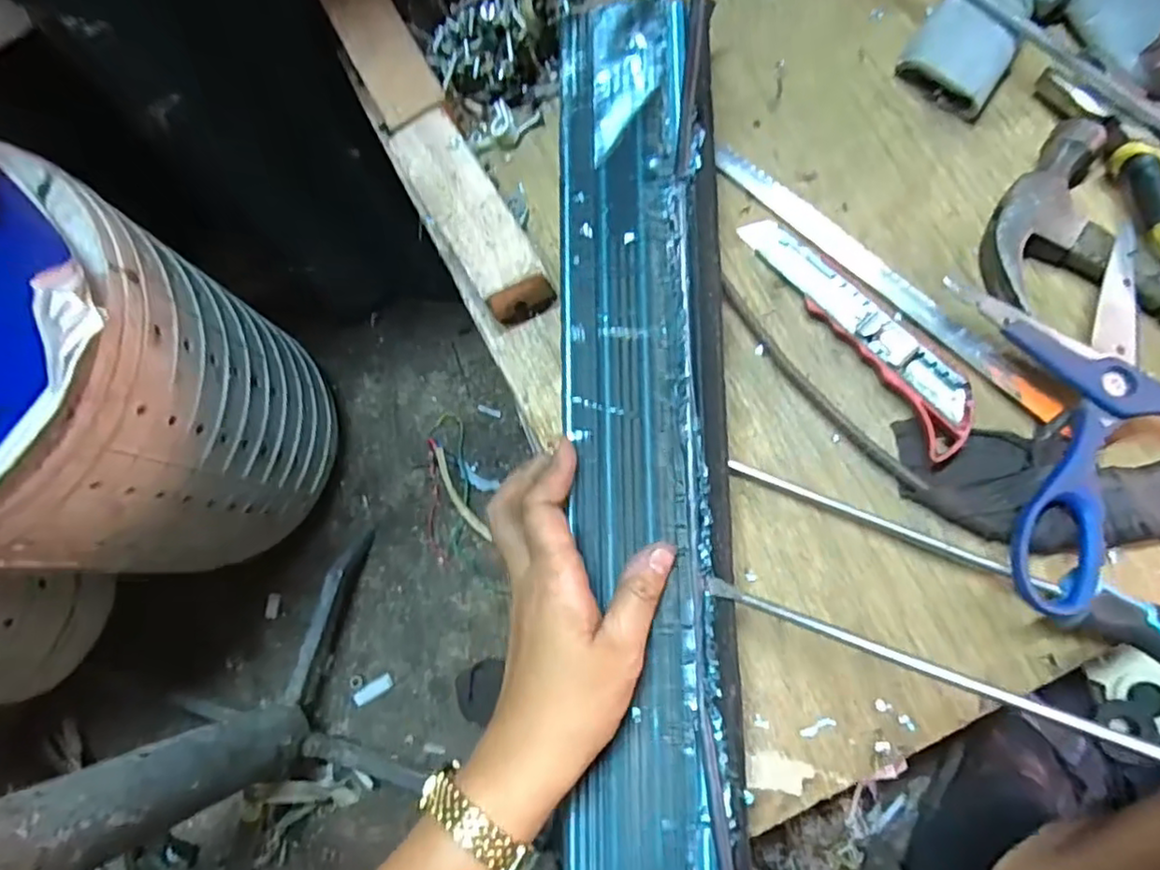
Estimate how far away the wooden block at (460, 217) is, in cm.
37.2
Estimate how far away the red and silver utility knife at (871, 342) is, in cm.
33.8
